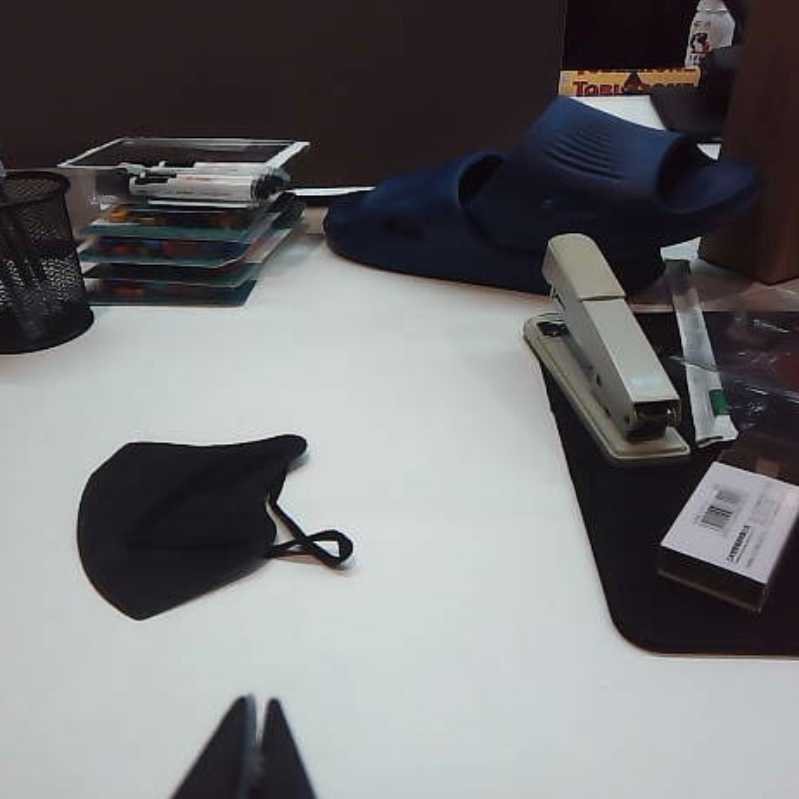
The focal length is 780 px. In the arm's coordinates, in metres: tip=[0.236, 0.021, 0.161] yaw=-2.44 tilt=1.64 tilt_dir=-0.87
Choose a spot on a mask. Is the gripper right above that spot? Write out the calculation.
Mask: at (184, 521)
Spot straight below the gripper: below the image
Offset right in the image ≈ -0.071 m
Offset up in the image ≈ 0.226 m
Image right, in the arm's axes = (cos(yaw), sin(yaw)) = (cos(-2.44), sin(-2.44)) = (-0.764, -0.645)
Image up, in the arm's axes = (-sin(yaw), cos(yaw)) = (0.645, -0.764)
Move = offset right · image right + offset up · image up = -0.071 · (-0.764, -0.645) + 0.226 · (0.645, -0.764) = (0.200, -0.127) m
Goal = tip + move = (0.236, 0.021) + (0.200, -0.127) = (0.436, -0.106) m
Distance to move = √(0.200² + (-0.127)²) = 0.237 m
Lined up (within 0.02 m)? 0.237 ≥ 0.02, so no
